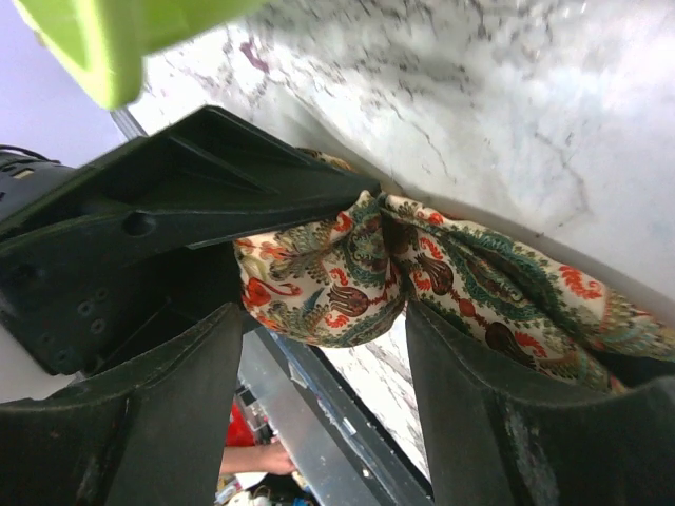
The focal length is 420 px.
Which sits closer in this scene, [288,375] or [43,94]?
[288,375]

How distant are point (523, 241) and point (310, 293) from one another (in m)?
0.07

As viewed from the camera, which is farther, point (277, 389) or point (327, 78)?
point (277, 389)

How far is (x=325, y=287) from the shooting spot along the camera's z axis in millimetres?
150

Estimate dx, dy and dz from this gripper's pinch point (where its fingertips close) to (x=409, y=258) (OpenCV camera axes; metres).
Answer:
(0.031, -0.018, 0.001)

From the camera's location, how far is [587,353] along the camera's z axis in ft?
0.34

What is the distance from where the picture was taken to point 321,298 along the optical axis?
15.1 centimetres

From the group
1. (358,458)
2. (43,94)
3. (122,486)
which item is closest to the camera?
(122,486)

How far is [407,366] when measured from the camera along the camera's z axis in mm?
213

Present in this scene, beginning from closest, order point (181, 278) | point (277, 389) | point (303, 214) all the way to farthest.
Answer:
point (303, 214), point (181, 278), point (277, 389)

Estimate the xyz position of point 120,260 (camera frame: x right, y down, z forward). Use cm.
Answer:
(-7.0, 0.2, 13.1)

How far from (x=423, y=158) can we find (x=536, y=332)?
6.3cm

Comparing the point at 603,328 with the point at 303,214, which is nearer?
the point at 603,328

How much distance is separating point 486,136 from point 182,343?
95mm

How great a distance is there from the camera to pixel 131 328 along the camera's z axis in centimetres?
16.9

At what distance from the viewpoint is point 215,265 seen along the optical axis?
0.19 meters

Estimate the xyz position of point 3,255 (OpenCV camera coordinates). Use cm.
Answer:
(-8.8, 0.0, 10.7)

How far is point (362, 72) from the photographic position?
5.49 inches

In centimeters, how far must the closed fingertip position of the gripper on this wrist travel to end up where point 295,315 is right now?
1.3

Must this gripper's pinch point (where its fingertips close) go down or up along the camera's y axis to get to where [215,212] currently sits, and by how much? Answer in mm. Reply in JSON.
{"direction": "up", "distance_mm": 33}

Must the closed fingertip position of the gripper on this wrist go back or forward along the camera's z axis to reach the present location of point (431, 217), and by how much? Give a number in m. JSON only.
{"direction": "back", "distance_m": 0.020}

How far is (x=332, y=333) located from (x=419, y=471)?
17.4 centimetres

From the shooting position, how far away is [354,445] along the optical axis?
36.6cm

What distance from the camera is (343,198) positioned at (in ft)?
0.46

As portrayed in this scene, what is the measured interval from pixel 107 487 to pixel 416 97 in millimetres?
119

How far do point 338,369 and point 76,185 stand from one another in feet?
0.74

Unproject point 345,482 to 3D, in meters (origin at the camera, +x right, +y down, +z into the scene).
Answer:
(0.006, 0.260, 0.471)
